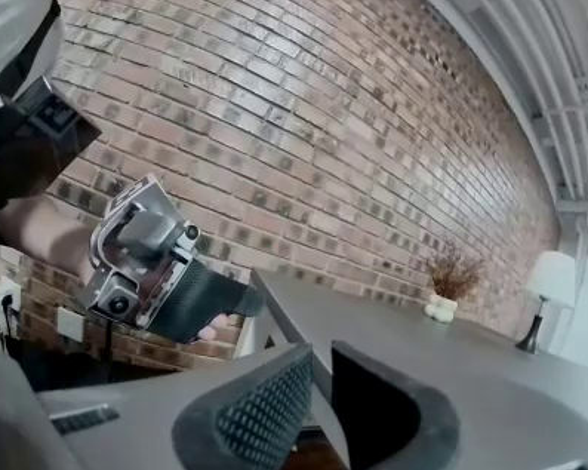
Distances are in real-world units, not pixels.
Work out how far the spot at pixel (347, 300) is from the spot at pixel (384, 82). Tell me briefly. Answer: About 0.815 m.
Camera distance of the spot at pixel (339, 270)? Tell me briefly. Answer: 0.757 m, roughly.
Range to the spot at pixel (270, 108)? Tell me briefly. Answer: Somewhere near 0.618 m.
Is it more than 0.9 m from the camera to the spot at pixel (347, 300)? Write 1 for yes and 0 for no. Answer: 0
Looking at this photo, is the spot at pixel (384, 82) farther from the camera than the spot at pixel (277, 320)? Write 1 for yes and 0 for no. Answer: 1
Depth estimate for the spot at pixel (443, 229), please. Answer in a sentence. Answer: That's 0.920 m.
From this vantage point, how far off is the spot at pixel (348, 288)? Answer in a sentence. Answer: The depth is 0.778 m.
